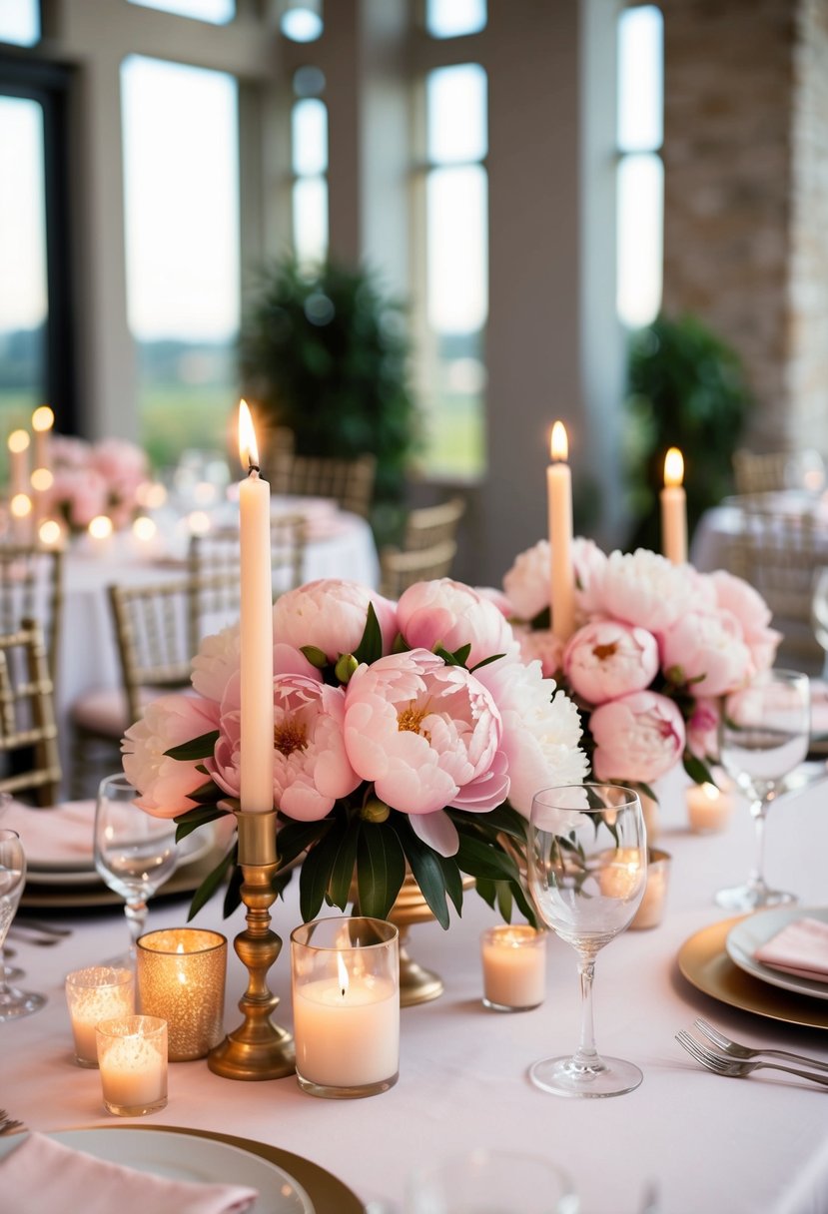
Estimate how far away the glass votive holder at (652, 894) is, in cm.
130.3
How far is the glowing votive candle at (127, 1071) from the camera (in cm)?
97.9
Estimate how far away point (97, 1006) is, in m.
1.058
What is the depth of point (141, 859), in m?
1.256
